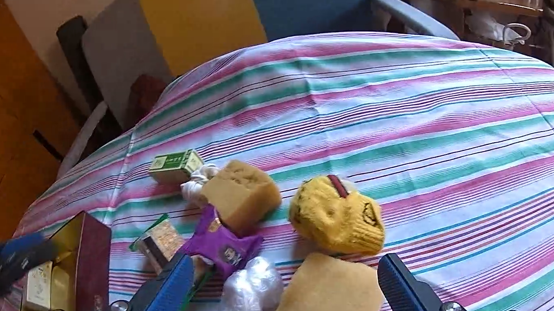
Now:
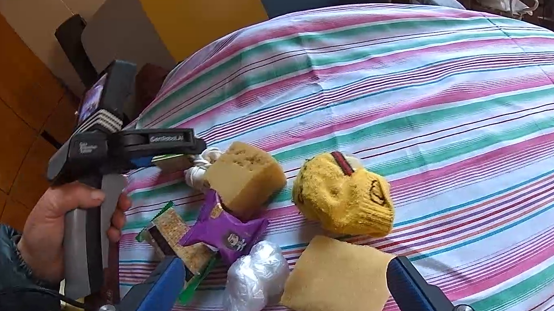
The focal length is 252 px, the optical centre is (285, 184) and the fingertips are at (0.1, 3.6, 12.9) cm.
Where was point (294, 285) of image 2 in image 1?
[289, 299]
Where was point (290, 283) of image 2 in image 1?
[285, 297]
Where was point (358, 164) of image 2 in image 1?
[352, 188]
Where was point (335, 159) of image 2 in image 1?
[331, 182]
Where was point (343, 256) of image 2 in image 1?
[337, 272]
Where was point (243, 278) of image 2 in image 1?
[240, 291]
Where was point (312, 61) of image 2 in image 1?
[310, 86]
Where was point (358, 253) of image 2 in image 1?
[351, 269]
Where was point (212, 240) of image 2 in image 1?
[209, 253]
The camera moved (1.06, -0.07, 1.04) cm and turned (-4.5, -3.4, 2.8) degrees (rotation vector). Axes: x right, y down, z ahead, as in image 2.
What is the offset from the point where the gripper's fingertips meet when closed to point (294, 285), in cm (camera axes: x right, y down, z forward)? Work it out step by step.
In image 1: (289, 299)
Lens distortion: small
Without the rotation = (289, 299) rotated by (4.5, 3.4, -2.8) degrees = (309, 276)
Parallax in x = 309 - 294 = 15 px
Pixels from centre = 309 - 285 = 24 px
Depth = (focal length * move right - pixels from centre * move ahead) / parallax = (252 * 1.06 - 24 * 1.04) / 15 = (267.12 - 24.96) / 15 = 242.16 / 15 = 16.1 cm
Right of the camera: about 0.6 cm
Down from the camera: about 6.9 cm
From the fingertips = (right, down, depth) - fingertips = (0.6, 6.9, 16.1) - (0.1, 3.6, 12.9) = (0.5, 3.3, 3.2) cm
Between the fingers? no
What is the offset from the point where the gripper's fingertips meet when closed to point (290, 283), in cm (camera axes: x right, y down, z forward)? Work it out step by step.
In image 1: (285, 297)
Lens distortion: small
Without the rotation = (285, 297) rotated by (4.5, 3.4, -2.8) degrees = (305, 274)
Parallax in x = 305 - 290 = 15 px
Pixels from centre = 305 - 285 = 20 px
Depth = (focal length * move right - pixels from centre * move ahead) / parallax = (252 * 1.06 - 20 * 1.04) / 15 = (267.12 - 20.8) / 15 = 246.32 / 15 = 16.4 cm
Right of the camera: about 0.3 cm
Down from the camera: about 6.8 cm
From the fingertips = (right, down, depth) - fingertips = (0.3, 6.8, 16.4) - (0.1, 3.6, 12.9) = (0.2, 3.2, 3.5) cm
Between the fingers? no
